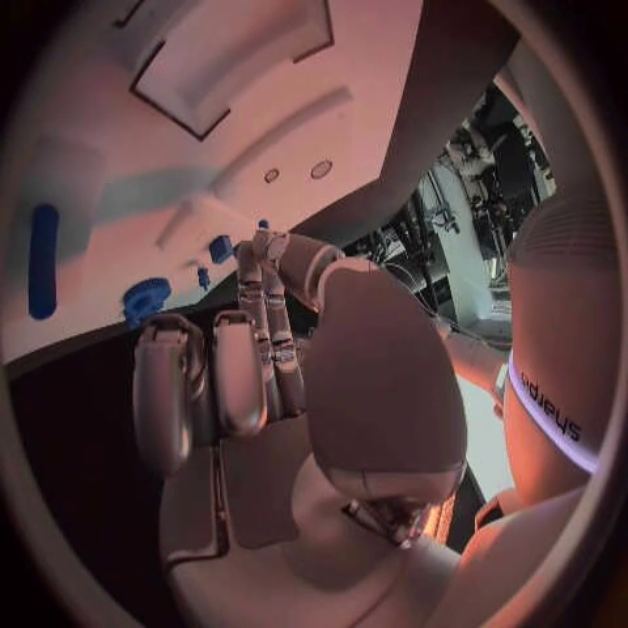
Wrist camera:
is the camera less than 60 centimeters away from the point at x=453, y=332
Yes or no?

Yes.

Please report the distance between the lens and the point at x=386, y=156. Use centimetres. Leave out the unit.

17.3

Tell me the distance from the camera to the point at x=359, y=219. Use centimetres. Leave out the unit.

38.6

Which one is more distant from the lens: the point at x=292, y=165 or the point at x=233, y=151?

point at x=292, y=165

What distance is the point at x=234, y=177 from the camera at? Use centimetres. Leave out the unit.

10.4

